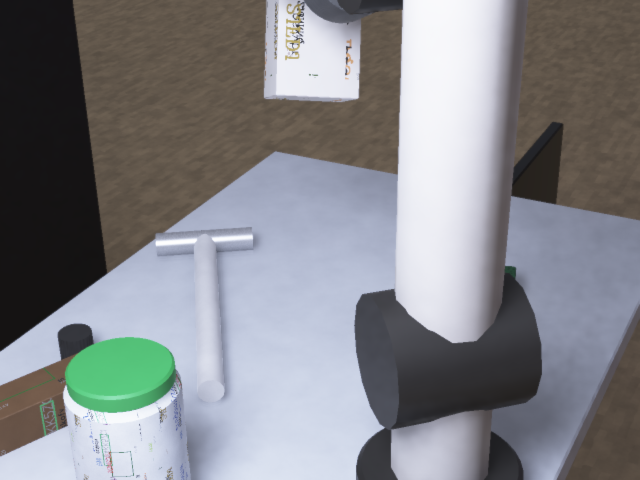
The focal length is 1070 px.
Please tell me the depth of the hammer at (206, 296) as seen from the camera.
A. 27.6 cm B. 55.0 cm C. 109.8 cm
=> C
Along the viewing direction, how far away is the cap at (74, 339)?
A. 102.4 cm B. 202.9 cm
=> A
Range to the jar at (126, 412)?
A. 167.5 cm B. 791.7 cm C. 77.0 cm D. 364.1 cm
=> C
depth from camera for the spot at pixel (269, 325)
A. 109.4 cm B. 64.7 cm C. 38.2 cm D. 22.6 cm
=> A
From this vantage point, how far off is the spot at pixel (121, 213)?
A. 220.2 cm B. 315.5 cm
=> B
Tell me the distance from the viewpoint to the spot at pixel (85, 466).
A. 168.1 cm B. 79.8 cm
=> B
